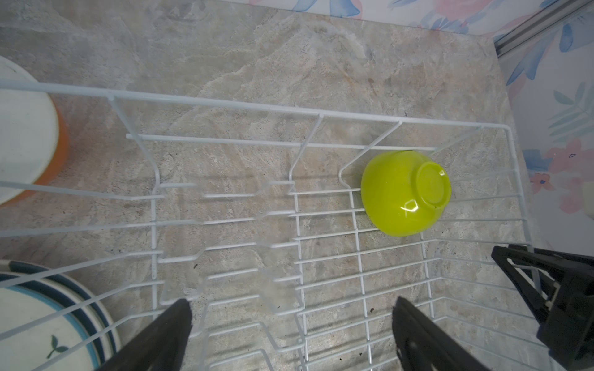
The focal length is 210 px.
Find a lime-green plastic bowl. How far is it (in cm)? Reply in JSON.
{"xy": [405, 183], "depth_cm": 22.3}
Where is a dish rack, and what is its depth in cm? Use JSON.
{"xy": [310, 342], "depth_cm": 25.6}
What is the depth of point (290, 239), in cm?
26.5
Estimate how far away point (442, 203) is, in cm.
22.1
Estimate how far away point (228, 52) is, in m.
0.271
